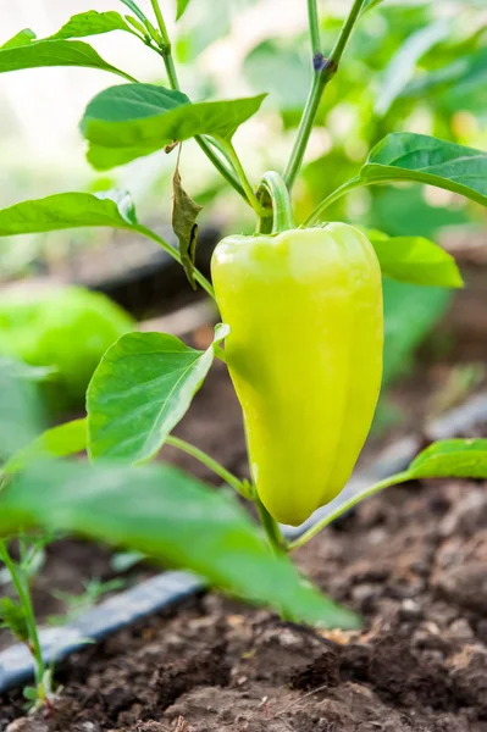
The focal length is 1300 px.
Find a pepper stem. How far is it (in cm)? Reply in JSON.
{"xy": [275, 205], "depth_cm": 48.4}
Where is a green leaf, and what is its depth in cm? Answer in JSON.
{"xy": [154, 121], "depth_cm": 41.2}
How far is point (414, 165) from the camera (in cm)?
47.7
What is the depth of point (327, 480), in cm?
49.4
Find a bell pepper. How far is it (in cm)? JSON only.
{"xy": [302, 358], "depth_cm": 46.7}
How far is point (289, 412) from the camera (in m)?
0.476
